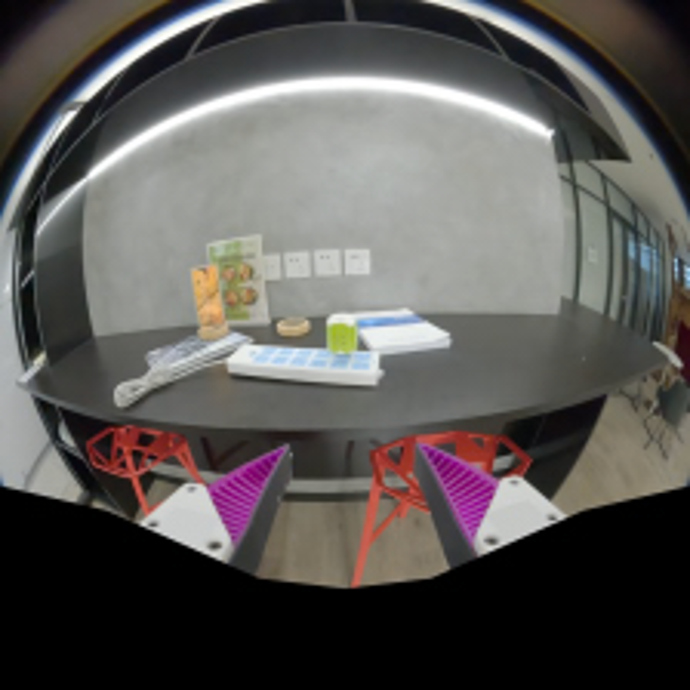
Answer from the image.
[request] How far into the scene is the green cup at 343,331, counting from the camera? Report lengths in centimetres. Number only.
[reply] 52.3
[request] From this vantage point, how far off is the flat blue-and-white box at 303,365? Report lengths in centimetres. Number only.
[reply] 53.5
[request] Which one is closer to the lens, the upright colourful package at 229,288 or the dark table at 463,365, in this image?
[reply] dark table
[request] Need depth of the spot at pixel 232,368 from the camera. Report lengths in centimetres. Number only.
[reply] 55.2
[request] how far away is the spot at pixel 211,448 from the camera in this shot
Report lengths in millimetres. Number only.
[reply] 1242
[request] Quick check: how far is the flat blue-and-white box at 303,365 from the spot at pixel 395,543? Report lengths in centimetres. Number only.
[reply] 103.6
